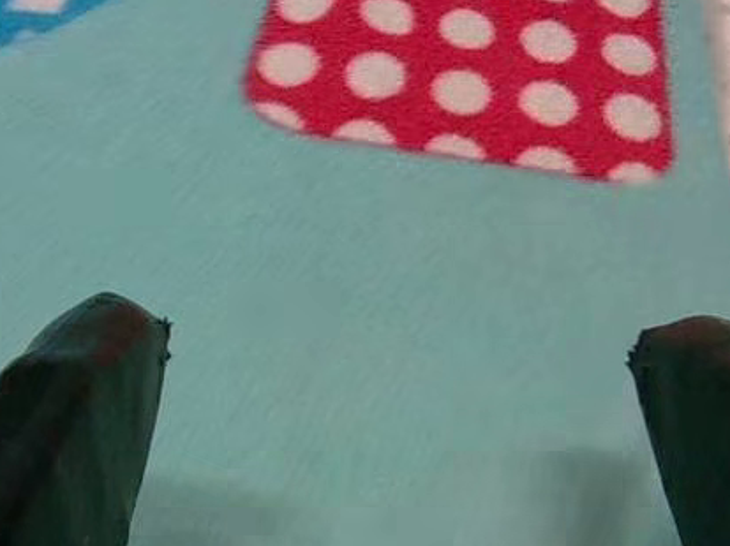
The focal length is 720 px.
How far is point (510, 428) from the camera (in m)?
0.165
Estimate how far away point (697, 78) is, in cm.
23.9
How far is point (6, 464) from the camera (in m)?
0.062
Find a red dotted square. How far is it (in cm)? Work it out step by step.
Pixel: (473, 29)
Endpoints: (266, 15), (661, 42)
Apparent size = sqrt((661 - 266)^2 + (42 - 15)^2) = 396 px
True size ≈ 13.5 cm
Depth = focal length * true size / apparent size = 720 * 13.5 / 396 = 24.5 cm
